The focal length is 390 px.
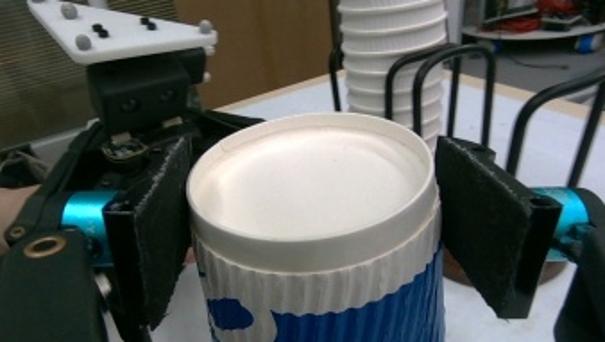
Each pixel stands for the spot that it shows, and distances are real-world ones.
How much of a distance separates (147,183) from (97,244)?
0.053ft

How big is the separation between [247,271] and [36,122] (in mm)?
2719

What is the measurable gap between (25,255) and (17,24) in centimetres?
258.5

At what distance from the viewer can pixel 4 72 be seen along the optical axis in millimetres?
2077

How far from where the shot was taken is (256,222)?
84 mm

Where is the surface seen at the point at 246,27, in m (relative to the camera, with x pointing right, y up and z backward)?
(-0.268, 0.675, -1.850)

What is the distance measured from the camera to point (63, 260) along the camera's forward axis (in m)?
0.062

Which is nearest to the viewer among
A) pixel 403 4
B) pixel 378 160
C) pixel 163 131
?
pixel 378 160

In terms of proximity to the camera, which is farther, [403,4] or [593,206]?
[403,4]

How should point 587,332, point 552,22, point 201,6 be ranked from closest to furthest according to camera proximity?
point 587,332, point 201,6, point 552,22

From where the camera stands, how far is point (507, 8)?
2.819 meters

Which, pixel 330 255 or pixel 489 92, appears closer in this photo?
pixel 330 255

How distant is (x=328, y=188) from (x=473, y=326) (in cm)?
18.9

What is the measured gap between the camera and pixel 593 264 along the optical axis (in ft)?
0.219

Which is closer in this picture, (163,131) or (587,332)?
(587,332)

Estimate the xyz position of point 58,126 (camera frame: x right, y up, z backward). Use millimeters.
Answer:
(-1484, 272, -2290)

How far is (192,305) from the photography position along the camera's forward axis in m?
0.273

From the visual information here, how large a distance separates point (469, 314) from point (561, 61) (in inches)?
106.08

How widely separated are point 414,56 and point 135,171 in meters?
0.200

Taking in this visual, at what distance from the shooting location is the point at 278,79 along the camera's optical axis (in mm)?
1997

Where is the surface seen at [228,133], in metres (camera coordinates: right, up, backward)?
(-0.041, 0.020, -0.212)

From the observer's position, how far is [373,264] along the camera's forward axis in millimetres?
77

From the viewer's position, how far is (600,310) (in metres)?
0.062
